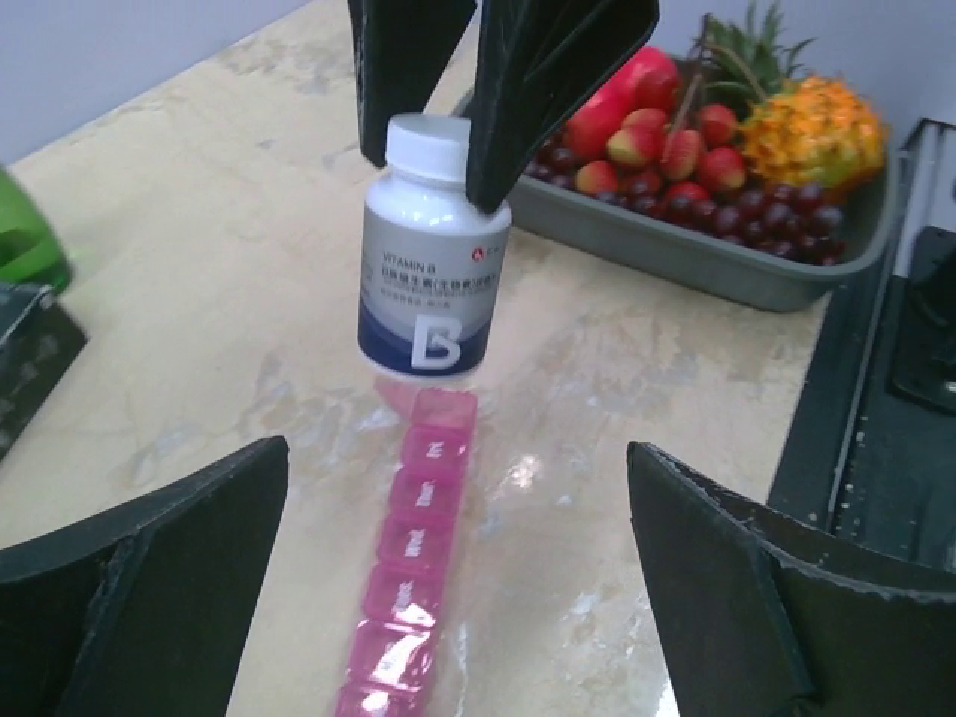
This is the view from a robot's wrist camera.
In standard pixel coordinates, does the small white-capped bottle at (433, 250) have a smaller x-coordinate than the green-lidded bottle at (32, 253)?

no

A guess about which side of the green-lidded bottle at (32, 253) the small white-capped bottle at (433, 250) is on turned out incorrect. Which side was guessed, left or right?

left

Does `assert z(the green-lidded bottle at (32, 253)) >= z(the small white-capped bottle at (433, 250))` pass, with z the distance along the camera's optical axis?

yes

